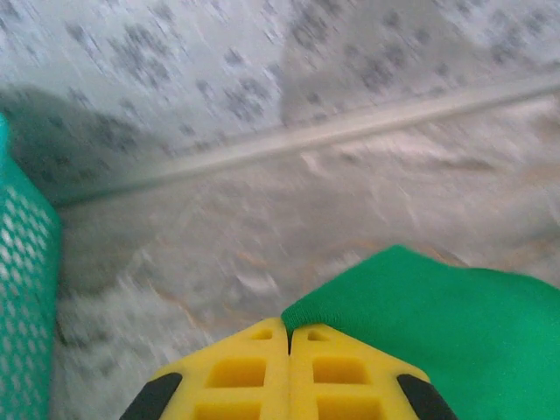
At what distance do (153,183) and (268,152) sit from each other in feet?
0.348

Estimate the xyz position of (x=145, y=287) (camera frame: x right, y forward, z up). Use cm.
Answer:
(-11.0, 27.0, -6.1)

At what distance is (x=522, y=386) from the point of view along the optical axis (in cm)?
21.2

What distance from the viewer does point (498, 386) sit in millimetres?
212

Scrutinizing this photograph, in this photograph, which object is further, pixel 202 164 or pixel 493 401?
pixel 202 164

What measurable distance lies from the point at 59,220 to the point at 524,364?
36.6 centimetres

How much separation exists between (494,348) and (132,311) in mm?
258

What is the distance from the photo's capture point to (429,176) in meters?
0.282

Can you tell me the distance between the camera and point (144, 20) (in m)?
0.203

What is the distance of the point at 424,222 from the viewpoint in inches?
10.55

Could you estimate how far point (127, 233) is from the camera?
0.289 metres

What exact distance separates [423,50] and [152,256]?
27.5cm

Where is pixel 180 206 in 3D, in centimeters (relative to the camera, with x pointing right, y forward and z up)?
(-8.9, 29.4, 0.3)

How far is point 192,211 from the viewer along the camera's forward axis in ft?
0.955

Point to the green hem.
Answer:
(437, 324)

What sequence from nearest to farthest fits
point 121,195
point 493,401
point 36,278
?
point 493,401 < point 36,278 < point 121,195

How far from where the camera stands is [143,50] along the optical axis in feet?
0.726

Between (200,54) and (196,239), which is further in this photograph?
(196,239)
